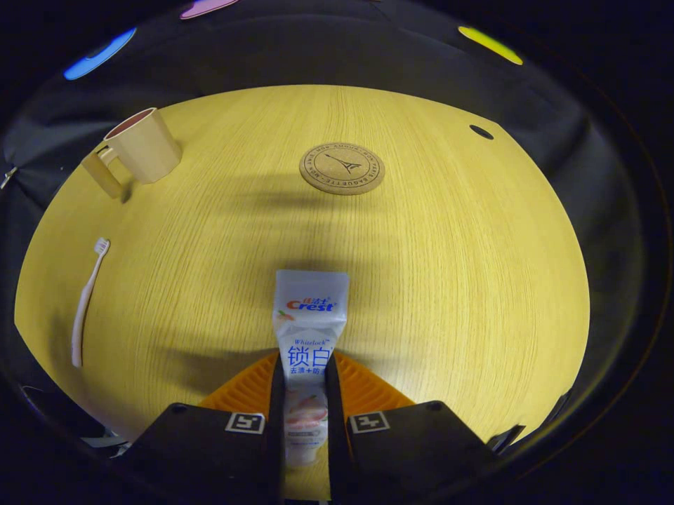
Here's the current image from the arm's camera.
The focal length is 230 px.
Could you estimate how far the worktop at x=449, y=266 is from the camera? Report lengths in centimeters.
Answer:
Around 18.0 centimeters
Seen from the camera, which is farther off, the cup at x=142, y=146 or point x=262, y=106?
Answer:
Point x=262, y=106
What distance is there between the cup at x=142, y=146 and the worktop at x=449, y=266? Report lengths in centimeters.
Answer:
Around 34.4 centimeters
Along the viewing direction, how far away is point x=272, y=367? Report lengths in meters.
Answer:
Around 0.111 meters
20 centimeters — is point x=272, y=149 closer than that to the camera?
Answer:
No
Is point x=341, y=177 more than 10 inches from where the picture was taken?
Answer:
No
